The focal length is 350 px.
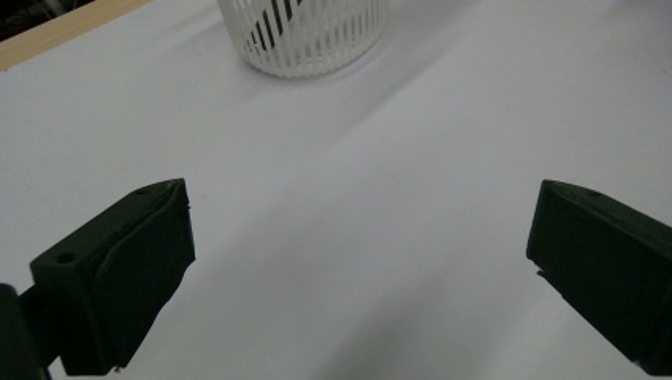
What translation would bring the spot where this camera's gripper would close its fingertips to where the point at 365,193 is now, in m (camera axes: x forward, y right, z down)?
(0.082, 0.006, 0.000)

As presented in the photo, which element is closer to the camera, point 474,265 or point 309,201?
point 474,265

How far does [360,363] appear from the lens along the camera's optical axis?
0.15 m

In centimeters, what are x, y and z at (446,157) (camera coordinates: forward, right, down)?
(20.4, 6.5, -1.9)

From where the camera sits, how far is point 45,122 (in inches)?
9.45

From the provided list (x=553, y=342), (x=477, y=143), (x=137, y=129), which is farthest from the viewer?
(x=137, y=129)

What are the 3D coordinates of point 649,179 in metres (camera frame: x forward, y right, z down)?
(0.188, 0.173, -0.006)

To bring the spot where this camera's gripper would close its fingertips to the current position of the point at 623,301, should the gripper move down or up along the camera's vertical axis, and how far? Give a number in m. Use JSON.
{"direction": "down", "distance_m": 0.020}

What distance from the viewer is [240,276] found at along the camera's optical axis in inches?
6.74

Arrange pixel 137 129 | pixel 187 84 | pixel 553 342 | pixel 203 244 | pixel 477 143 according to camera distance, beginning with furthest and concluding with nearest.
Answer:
pixel 187 84
pixel 137 129
pixel 477 143
pixel 203 244
pixel 553 342

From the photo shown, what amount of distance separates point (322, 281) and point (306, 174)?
6.5 cm

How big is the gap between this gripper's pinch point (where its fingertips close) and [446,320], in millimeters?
82

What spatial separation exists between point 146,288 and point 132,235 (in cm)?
1.3

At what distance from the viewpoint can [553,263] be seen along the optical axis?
0.09m

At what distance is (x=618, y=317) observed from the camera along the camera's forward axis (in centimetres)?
6.9

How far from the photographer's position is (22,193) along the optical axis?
207 mm

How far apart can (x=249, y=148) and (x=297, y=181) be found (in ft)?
0.14

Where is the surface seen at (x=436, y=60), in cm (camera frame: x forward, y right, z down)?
(25.2, 7.4, -9.5)

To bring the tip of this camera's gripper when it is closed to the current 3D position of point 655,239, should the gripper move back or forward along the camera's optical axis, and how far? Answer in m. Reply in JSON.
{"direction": "back", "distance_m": 0.047}

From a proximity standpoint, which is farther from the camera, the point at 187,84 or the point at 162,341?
the point at 187,84

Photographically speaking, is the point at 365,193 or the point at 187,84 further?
the point at 187,84

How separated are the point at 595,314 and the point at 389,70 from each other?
0.21 meters

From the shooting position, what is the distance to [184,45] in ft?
0.92

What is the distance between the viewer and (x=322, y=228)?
0.601ft

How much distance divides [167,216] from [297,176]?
0.410 ft

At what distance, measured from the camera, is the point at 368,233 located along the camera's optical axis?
0.591 feet
